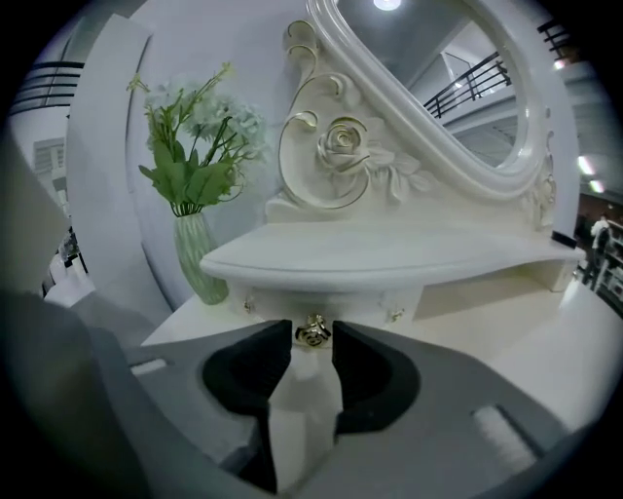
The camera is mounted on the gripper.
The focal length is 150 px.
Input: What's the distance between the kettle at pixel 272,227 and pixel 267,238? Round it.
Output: I can't tell, because I don't see any kettle.
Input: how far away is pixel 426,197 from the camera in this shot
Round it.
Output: 0.17 m
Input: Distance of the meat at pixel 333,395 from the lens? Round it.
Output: I'd need a view that shows the meat, and this one doesn't.
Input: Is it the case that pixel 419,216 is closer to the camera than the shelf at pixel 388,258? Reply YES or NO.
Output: NO
